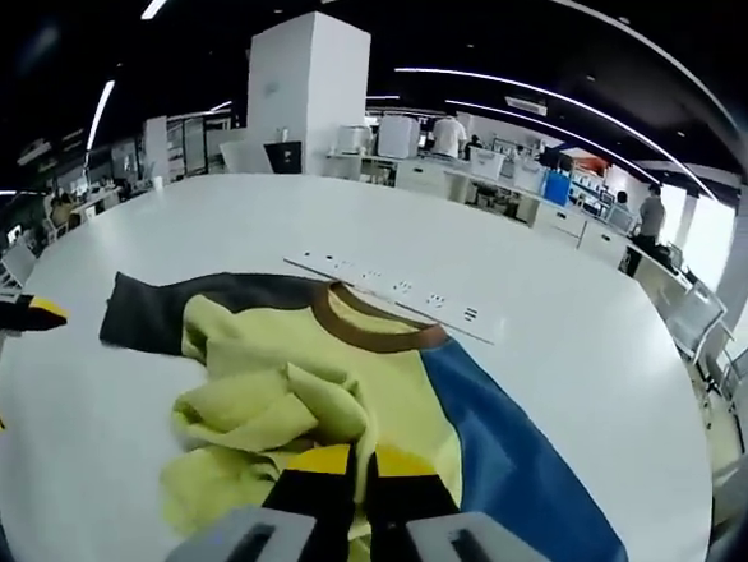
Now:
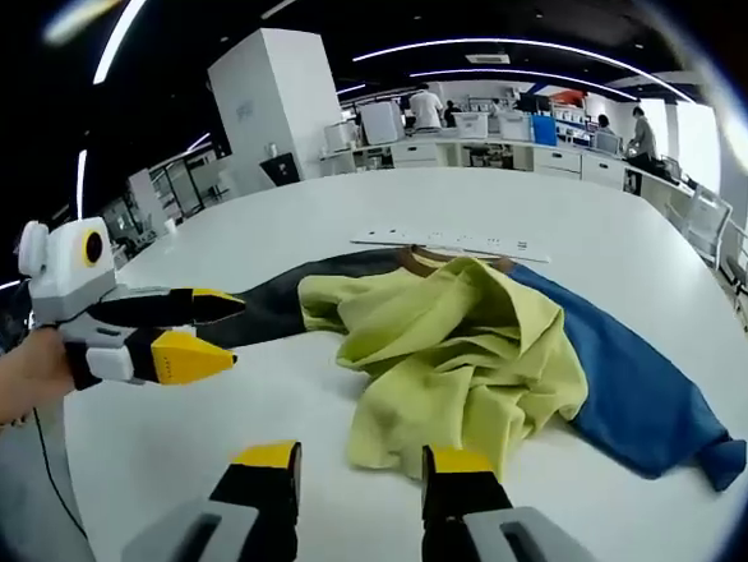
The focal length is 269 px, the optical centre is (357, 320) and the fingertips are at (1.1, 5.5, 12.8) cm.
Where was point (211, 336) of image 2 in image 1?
[112, 327]
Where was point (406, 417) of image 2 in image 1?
[191, 510]
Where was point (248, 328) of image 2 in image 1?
[140, 330]
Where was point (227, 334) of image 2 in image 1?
[125, 329]
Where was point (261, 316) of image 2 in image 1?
[155, 320]
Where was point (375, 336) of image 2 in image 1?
[206, 412]
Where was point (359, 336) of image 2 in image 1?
[194, 401]
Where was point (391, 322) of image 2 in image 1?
[225, 405]
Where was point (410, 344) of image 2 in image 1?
[227, 440]
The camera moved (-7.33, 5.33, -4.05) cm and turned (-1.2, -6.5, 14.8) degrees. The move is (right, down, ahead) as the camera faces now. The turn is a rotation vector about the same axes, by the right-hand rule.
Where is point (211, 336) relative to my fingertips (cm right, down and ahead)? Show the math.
Same point in image 1: (112, 327)
Lens distortion: too large to triangulate
Depth ≈ 28.9 cm
Right of the camera ≈ -17.6 cm
Down from the camera ≈ 1.9 cm
From the fingertips = (right, down, depth) - fingertips = (-17.6, 1.9, 28.9) - (1.1, 5.5, 12.8) = (-18.7, -3.6, 16.1) cm
Between the fingers? no
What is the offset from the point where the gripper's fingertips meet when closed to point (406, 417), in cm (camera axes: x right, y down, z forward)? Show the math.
Same point in image 1: (191, 510)
Lens distortion: too large to triangulate
Depth ≈ 14.3 cm
Right of the camera ≈ 2.7 cm
Down from the camera ≈ 5.4 cm
From the fingertips = (right, down, depth) - fingertips = (2.7, 5.4, 14.3) - (1.1, 5.5, 12.8) = (1.6, -0.1, 1.5) cm
Between the fingers? no
